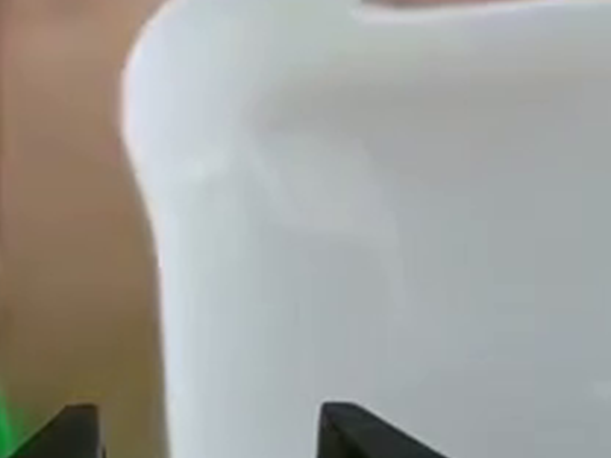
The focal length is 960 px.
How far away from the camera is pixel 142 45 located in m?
0.228

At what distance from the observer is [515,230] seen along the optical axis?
0.754 feet

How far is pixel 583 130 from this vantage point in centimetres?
23.1

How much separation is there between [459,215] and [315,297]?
3.8 centimetres

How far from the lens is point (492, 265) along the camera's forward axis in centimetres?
23.0

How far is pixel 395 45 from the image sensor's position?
0.230 m

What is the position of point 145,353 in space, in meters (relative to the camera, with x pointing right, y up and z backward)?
(-0.039, -0.030, -0.226)

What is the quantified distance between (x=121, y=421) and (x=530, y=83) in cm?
12.3

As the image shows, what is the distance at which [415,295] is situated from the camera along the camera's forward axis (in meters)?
0.229

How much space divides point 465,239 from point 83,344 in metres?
0.093

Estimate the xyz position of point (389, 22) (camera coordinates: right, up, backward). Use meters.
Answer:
(0.018, 0.048, -0.231)

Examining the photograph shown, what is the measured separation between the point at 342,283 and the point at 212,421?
45mm

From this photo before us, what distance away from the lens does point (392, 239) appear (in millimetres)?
229

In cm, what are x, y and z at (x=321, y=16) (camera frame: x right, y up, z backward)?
(0.3, 5.0, -23.0)

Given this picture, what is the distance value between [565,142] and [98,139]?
107 millimetres

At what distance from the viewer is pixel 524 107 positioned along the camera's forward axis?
231mm

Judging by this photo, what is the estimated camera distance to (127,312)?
226 millimetres

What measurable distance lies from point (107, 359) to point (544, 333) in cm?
10.1
